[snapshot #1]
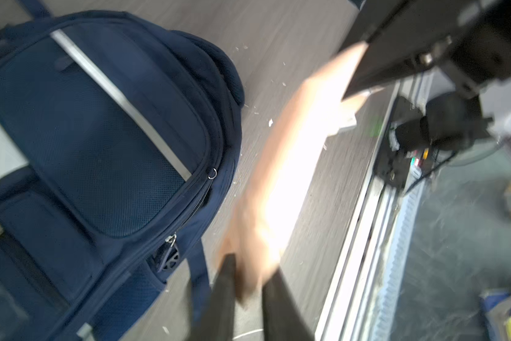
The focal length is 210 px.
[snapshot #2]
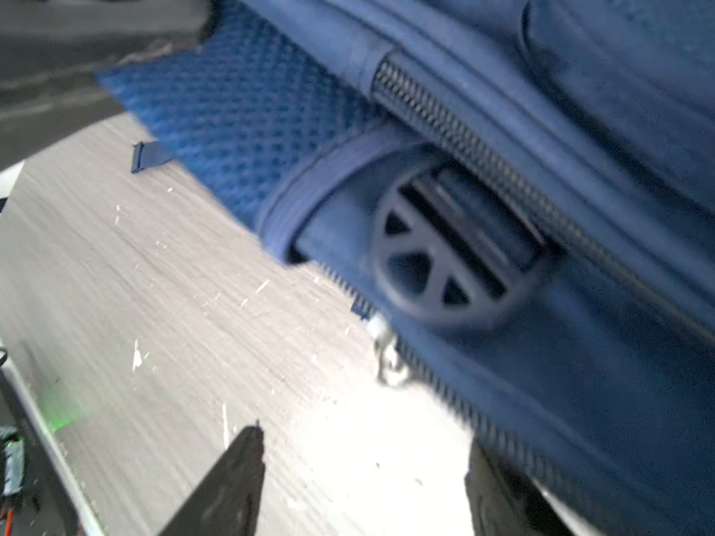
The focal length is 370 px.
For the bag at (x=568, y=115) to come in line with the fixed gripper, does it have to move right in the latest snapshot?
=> No
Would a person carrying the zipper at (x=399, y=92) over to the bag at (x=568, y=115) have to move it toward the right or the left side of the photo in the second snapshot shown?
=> right
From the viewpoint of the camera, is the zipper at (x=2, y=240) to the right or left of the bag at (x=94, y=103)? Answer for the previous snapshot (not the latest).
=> left
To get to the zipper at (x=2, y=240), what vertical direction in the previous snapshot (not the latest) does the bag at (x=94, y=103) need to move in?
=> down
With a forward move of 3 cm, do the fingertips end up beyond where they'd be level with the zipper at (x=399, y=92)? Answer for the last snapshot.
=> Yes
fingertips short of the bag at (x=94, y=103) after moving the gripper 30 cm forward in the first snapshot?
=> No
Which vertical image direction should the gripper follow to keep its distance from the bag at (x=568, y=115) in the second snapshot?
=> down
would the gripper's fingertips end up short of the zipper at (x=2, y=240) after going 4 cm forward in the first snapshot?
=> Yes
